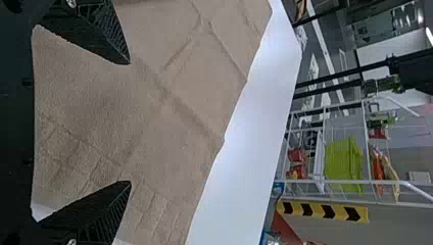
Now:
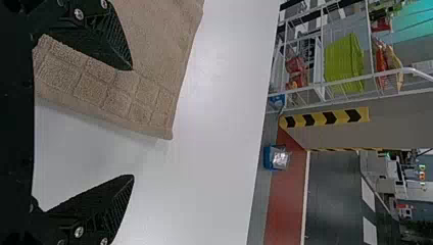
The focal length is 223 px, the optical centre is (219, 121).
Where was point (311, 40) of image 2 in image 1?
[314, 131]
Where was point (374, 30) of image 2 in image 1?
[371, 136]
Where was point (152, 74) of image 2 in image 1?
[176, 199]
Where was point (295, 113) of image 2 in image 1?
[293, 200]
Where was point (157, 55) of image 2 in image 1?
[183, 182]
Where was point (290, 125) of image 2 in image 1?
[287, 211]
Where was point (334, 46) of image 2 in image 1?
[334, 145]
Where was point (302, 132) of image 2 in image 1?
[299, 221]
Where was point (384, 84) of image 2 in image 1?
[382, 190]
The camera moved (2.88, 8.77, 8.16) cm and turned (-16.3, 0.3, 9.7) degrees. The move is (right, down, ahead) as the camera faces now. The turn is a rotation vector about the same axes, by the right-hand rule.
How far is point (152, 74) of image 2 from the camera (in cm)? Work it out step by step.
In image 1: (176, 199)
Lens distortion: small
Corrected for the turn = (176, 199) rotated by (16.3, -0.3, -9.7) degrees = (185, 139)
Shift in y = 139 - 74 = 65 px
Pixels from centre = 139 - 121 = 18 px
Depth = (focal length * move down - pixels from centre * move ahead) / shift = (223 * 8.77 - 18 * 8.16) / 65 = (1955.71 - 146.88) / 65 = 1808.83 / 65 = 27.8 cm
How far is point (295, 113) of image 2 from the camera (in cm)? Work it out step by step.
In image 1: (293, 200)
Lens distortion: small
Corrected for the turn = (293, 200) rotated by (16.3, -0.3, -9.7) degrees = (295, 121)
Shift in y = 121 - 113 = 8 px, too small to triangulate
Depth ≈ 218.8 cm
